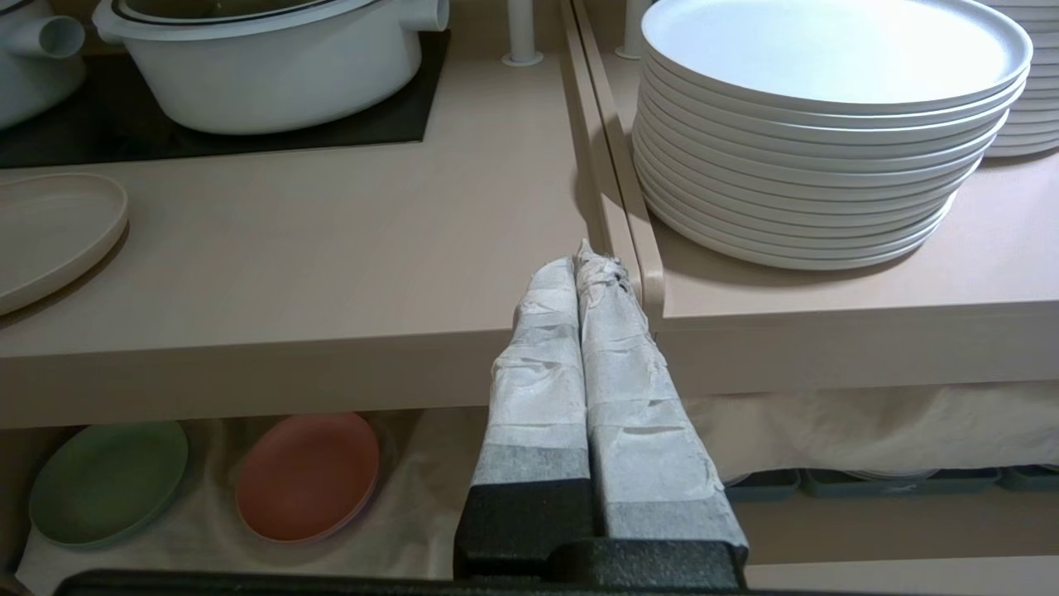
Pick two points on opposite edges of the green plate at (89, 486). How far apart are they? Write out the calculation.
Real size ≈ 19.1 cm
Opposite edges: (31, 489), (181, 482)
Apparent size = √((181 - 31)² + (489 - 482)²) = 150 px
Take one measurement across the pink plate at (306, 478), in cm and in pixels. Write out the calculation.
Real size ≈ 19.4 cm
Opposite edges: (237, 481), (378, 475)
Apparent size = √((378 - 237)² + (481 - 475)²) = 141 px
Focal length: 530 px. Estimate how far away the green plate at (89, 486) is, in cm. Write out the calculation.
Depth = focal length × real size / apparent size = 530 × 19.1 / 150 = 67.5 cm
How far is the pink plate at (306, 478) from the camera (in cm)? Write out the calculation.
Depth = focal length × real size / apparent size = 530 × 19.4 / 141 = 72.9 cm
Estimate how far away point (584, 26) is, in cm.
69.2
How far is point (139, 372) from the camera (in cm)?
36.5
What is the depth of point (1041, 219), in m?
0.398
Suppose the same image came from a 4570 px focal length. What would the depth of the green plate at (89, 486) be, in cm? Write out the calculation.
Depth = focal length × real size / apparent size = 4570 × 19.1 / 150 = 581.9 cm
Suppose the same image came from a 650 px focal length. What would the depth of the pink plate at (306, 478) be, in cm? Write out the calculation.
Depth = focal length × real size / apparent size = 650 × 19.4 / 141 = 89.4 cm
